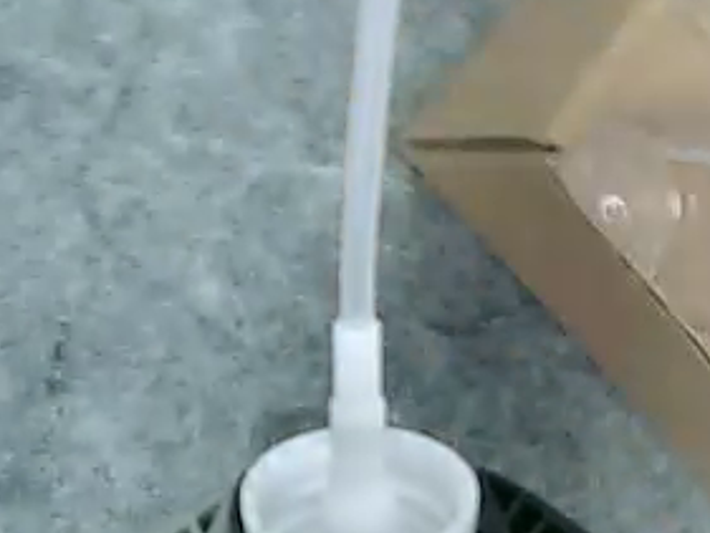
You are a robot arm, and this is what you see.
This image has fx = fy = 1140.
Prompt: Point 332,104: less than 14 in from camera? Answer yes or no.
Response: Yes.

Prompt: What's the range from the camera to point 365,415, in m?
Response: Approx. 0.119 m.

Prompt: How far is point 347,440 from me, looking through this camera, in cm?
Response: Approx. 11.8 cm.

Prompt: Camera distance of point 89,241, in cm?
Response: Approx. 19.6 cm.

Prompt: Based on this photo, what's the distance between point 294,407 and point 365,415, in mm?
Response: Approx. 90 mm.

